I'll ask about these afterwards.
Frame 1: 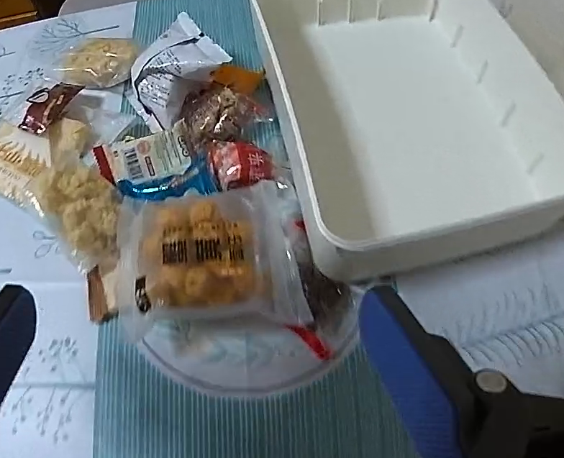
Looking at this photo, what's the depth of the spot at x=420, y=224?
0.367 m
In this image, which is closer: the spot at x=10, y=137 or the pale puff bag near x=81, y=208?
The pale puff bag near x=81, y=208
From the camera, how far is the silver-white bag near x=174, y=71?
0.359 m
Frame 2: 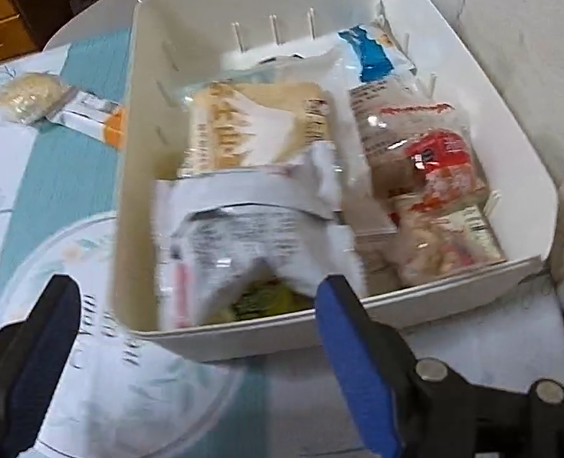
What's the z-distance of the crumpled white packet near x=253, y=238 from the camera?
0.216 m
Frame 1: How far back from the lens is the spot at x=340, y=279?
0.330 m
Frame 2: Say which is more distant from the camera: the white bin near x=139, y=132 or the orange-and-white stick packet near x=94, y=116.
The orange-and-white stick packet
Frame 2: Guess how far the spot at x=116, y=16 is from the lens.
0.835 m
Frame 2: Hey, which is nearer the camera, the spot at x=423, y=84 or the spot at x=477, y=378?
The spot at x=477, y=378
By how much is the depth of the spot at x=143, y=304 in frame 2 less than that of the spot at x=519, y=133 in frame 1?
0.159 m
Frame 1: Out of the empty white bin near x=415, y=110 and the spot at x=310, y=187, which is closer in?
The spot at x=310, y=187
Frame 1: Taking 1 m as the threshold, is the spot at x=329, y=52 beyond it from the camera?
No
